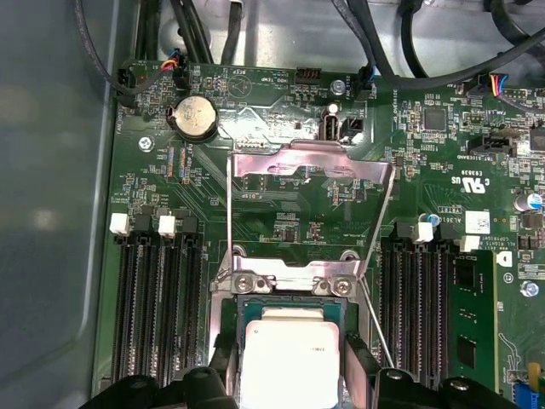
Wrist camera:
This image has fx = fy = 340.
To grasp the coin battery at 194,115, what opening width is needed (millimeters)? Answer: 23 mm
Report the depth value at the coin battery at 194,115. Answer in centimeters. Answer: 16 cm
